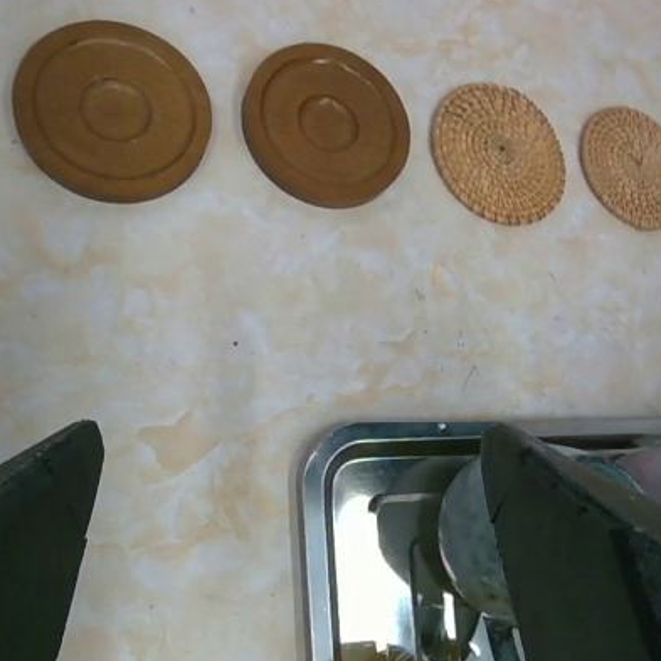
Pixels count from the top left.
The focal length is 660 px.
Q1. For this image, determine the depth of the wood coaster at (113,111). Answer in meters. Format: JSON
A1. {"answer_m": 0.370}

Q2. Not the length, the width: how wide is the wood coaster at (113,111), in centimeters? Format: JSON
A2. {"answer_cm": 10.8}

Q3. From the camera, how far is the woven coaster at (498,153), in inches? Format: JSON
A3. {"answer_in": 17.7}

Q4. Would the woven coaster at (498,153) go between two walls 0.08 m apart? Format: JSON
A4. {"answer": false}

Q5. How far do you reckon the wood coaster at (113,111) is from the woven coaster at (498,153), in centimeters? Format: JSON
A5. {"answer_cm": 25.7}

